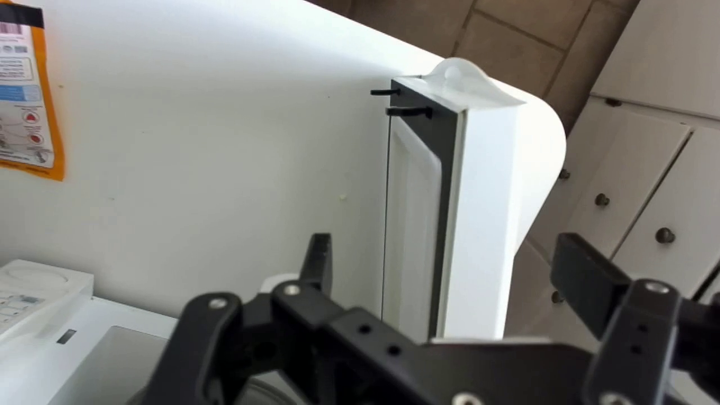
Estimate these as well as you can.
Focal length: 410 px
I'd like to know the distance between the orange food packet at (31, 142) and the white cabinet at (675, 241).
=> 103.3 centimetres
